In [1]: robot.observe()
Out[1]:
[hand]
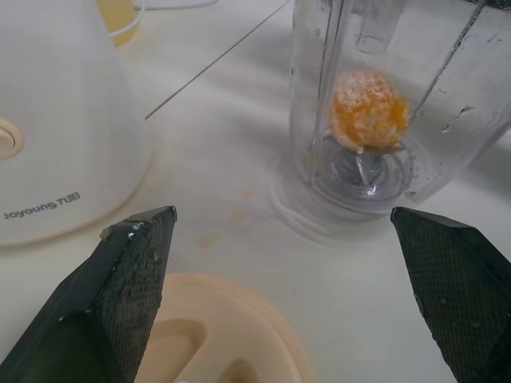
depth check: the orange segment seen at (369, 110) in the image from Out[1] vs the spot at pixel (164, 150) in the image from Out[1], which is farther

The spot at pixel (164, 150) in the image from Out[1].

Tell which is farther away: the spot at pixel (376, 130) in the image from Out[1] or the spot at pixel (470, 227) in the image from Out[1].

The spot at pixel (376, 130) in the image from Out[1].

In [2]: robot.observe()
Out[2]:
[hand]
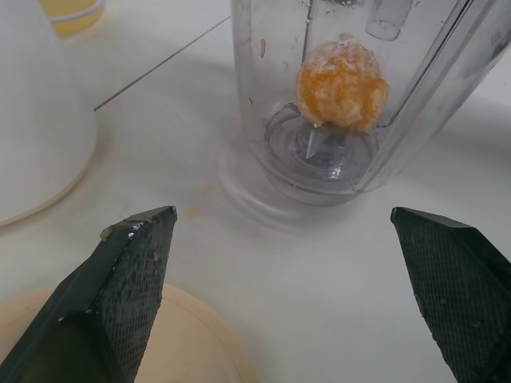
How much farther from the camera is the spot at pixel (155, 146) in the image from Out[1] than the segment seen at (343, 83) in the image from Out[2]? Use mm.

89 millimeters.

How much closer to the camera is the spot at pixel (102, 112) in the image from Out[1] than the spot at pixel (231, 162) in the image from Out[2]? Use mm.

54 millimeters.

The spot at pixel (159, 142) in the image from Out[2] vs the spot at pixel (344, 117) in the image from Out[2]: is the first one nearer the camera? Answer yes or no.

No.

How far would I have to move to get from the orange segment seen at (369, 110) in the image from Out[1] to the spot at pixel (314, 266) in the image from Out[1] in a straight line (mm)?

105 millimeters.

